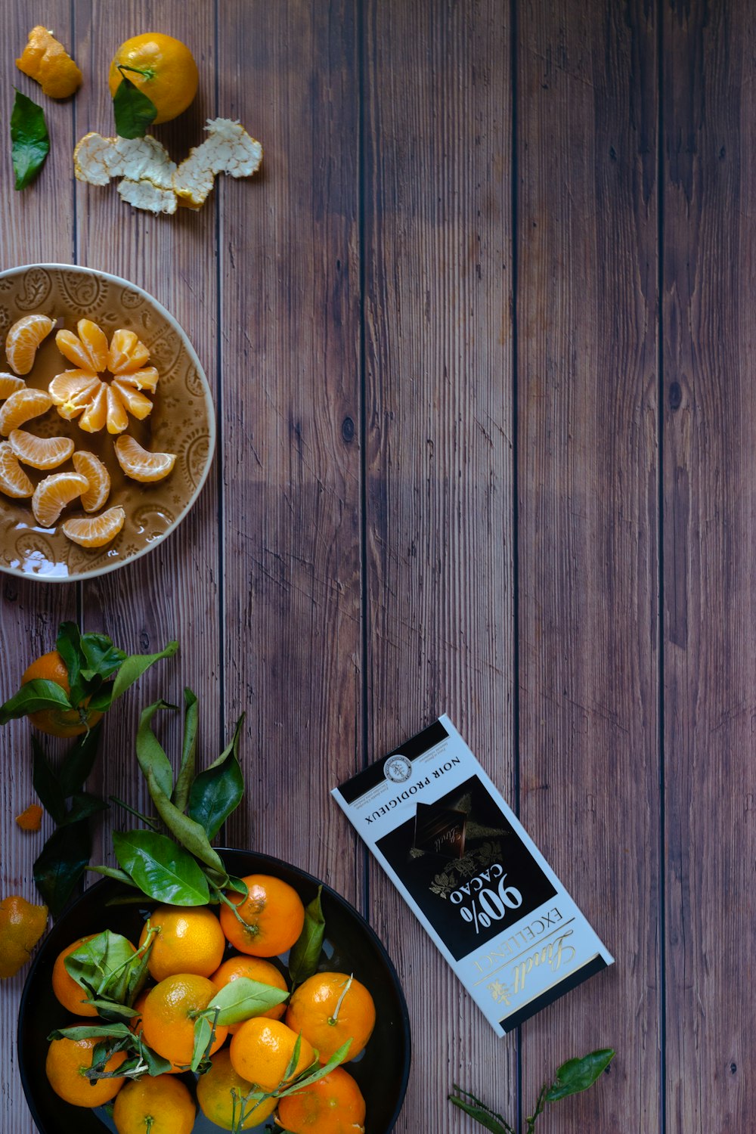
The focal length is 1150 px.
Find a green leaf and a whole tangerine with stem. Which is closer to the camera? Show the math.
Green leaf: pixel (218, 789), depth ≈ 70.0 cm
Whole tangerine with stem: pixel (178, 1016), depth ≈ 62.2 cm
Depths: 62.2 < 70.0
Closer: whole tangerine with stem
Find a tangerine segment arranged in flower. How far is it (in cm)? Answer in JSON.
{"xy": [93, 387], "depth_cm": 70.0}
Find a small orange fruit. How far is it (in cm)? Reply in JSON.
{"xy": [333, 1013], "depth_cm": 65.3}
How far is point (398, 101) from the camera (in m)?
0.745
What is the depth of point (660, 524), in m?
0.769
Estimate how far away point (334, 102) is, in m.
0.741
